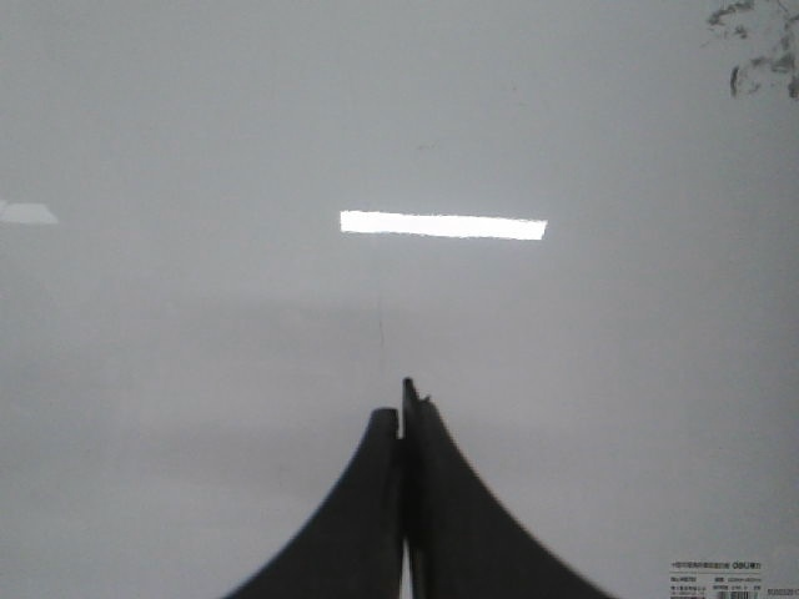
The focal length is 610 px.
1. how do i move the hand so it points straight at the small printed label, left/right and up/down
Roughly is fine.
Right: 161 mm, down: 174 mm.
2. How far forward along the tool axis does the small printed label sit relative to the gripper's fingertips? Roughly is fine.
138 mm.
